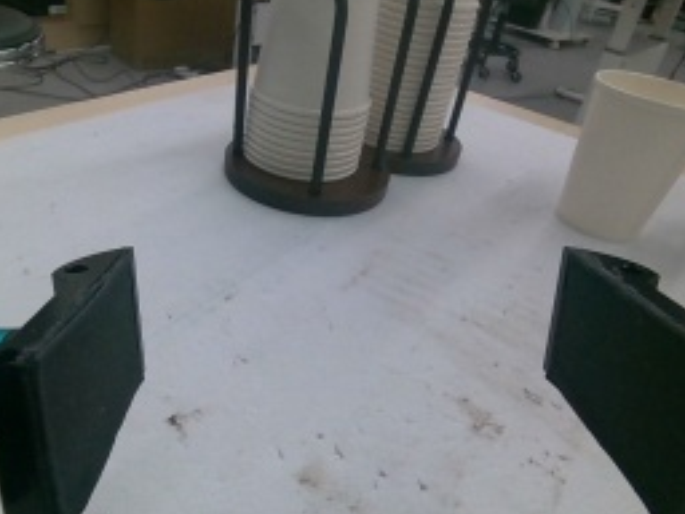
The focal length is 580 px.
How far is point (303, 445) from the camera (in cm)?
20.5
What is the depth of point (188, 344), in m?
0.24
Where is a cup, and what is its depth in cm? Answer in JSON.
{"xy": [651, 121], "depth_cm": 32.3}
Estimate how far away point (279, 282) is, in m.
0.28
